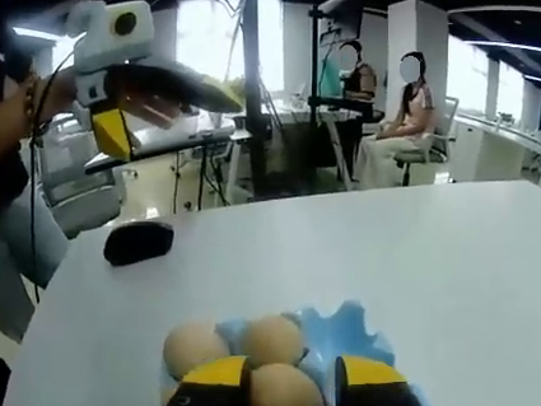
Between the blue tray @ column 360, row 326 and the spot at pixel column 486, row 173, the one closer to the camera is the blue tray @ column 360, row 326.
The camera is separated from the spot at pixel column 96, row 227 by 44.2 inches.
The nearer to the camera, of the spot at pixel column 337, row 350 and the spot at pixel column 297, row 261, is the spot at pixel column 337, row 350.
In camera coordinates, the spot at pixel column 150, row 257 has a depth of 12.1 inches.
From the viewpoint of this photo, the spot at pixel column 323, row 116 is 72.0 inches away.
